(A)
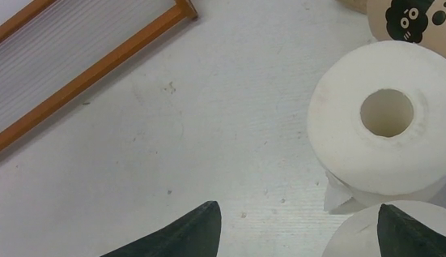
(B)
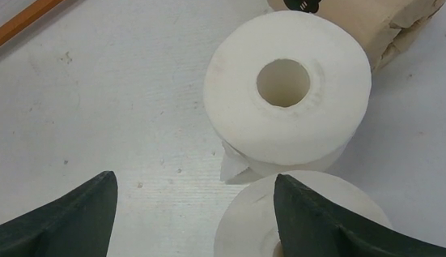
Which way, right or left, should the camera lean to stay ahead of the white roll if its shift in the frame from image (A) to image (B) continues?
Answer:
left
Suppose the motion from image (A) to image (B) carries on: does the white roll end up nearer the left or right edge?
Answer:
left
